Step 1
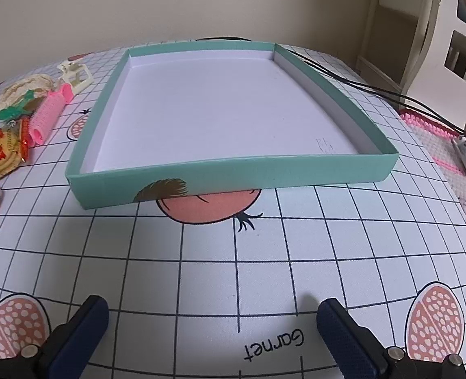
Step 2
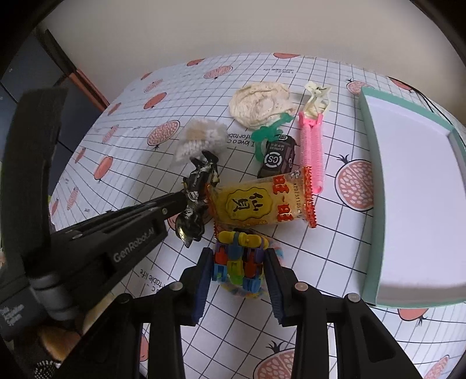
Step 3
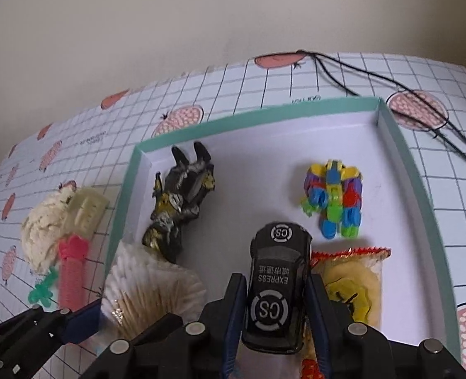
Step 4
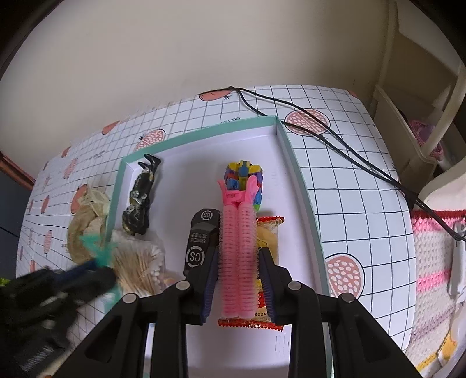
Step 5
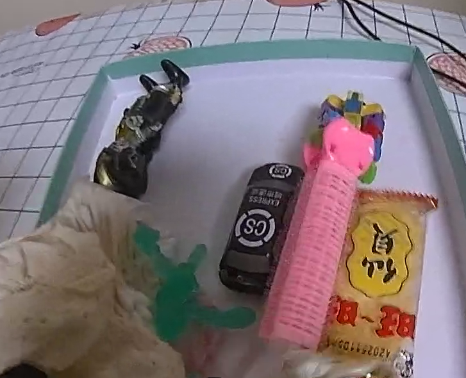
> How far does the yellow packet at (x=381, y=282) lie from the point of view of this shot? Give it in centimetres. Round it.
15cm
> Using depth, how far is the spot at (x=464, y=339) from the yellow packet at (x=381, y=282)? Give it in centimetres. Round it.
6cm
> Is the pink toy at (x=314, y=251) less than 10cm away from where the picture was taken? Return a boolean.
false
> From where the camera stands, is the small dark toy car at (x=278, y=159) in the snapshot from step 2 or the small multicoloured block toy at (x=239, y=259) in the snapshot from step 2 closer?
the small multicoloured block toy
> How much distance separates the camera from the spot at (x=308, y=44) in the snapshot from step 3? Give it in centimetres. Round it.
32cm
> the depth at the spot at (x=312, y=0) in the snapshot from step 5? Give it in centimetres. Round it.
36cm
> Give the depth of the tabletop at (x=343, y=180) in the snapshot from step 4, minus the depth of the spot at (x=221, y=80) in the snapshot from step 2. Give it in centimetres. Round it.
-14cm
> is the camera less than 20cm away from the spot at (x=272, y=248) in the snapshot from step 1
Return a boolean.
true
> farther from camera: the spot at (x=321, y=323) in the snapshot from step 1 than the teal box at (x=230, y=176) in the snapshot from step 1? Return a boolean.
false
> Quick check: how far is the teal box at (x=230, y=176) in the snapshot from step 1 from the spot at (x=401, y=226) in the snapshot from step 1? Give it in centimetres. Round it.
13cm
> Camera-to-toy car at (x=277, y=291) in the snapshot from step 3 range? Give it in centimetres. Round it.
11cm
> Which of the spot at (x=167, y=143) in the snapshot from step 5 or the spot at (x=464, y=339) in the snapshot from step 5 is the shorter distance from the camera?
the spot at (x=464, y=339) in the snapshot from step 5
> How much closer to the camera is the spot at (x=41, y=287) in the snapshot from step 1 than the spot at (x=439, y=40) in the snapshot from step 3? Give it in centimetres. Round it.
13cm
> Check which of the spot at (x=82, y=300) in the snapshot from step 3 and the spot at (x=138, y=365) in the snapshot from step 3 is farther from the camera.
the spot at (x=82, y=300) in the snapshot from step 3
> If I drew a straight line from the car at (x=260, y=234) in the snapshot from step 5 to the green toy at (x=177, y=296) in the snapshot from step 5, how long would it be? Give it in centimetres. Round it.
4cm
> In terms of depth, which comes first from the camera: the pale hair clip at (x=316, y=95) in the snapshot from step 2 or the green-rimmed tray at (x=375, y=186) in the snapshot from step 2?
the green-rimmed tray
